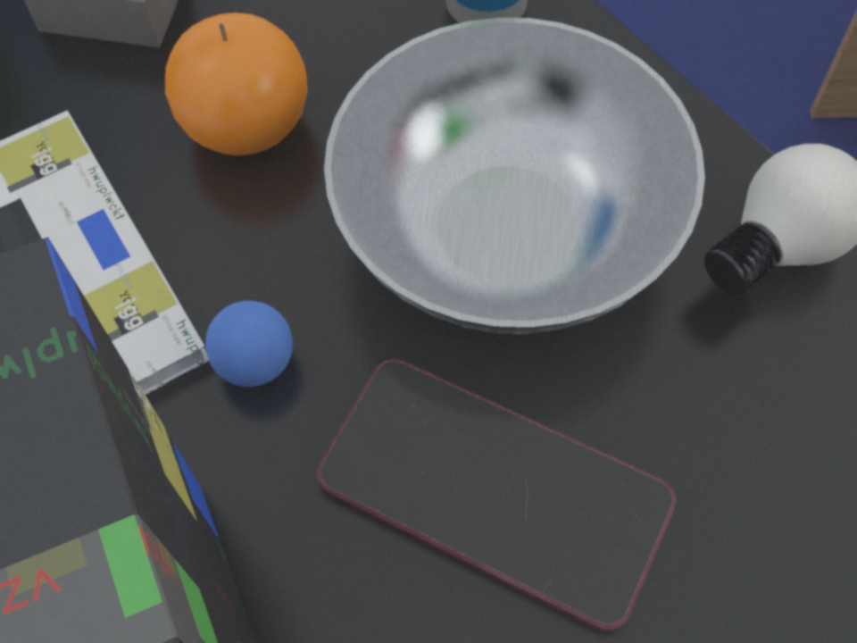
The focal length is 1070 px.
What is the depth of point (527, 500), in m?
0.47
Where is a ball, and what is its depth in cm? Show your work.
Pixel: (248, 343)
Opposite edges: (218, 374), (279, 313)
Apparent size = sqrt((279 - 218)^2 + (374 - 313)^2) = 86 px
Physical size ≈ 3.9 cm
Distance = focal length * physical size / apparent size = 1070 * 3.9 / 86 = 48.5 cm
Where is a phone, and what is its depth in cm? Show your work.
Pixel: (499, 493)
Opposite edges: (348, 415), (650, 564)
Apparent size = sqrt((650 - 348)^2 + (564 - 415)^2) = 337 px
Physical size ≈ 14.9 cm
Distance = focal length * physical size / apparent size = 1070 * 14.9 / 337 = 47.3 cm
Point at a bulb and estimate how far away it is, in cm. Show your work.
Pixel: (790, 217)
Opposite edges: (762, 165), (799, 265)
Apparent size = sqrt((799 - 762)^2 + (265 - 165)^2) = 107 px
Physical size ≈ 5.1 cm
Distance = focal length * physical size / apparent size = 1070 * 5.1 / 107 = 51.0 cm
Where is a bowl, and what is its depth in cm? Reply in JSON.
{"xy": [514, 174], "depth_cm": 56.2}
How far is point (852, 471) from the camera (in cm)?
48.7
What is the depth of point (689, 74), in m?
1.68
